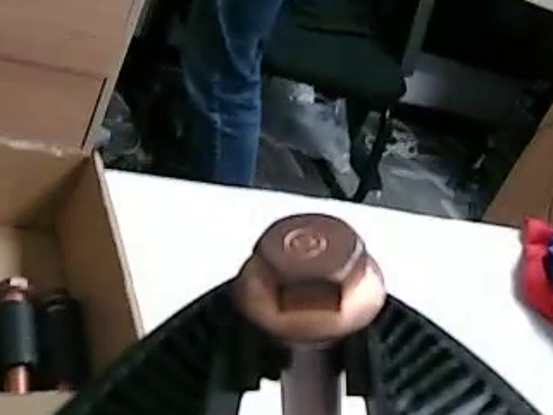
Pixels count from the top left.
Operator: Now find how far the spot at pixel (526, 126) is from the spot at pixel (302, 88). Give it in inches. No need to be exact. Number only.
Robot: 34
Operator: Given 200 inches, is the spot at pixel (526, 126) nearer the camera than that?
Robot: Yep
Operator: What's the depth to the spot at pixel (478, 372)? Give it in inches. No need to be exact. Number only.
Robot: 4
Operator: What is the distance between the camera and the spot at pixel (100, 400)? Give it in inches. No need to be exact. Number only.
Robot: 4
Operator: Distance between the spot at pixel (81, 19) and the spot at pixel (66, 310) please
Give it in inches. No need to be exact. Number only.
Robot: 37
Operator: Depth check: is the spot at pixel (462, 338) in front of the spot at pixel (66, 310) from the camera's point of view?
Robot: Nope
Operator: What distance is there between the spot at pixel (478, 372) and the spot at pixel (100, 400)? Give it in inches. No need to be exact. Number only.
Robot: 2
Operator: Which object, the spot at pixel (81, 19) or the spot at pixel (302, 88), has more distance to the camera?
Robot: spot at pixel (302, 88)
